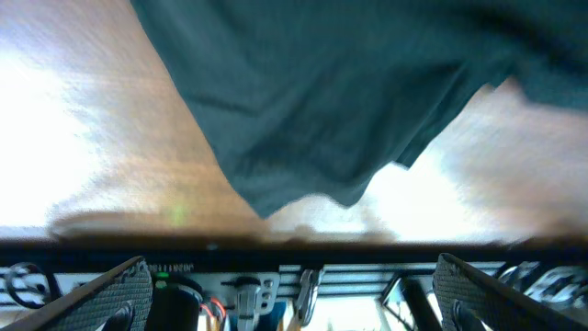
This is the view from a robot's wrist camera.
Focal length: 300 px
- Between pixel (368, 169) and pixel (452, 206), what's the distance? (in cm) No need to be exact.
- 11 centimetres
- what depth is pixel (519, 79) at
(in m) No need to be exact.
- 0.21 metres
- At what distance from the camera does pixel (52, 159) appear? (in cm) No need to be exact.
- 20 centimetres
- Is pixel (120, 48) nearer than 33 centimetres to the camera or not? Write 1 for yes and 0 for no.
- 1
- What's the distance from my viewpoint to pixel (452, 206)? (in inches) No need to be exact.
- 11 inches
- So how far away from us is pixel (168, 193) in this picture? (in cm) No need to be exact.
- 23 centimetres
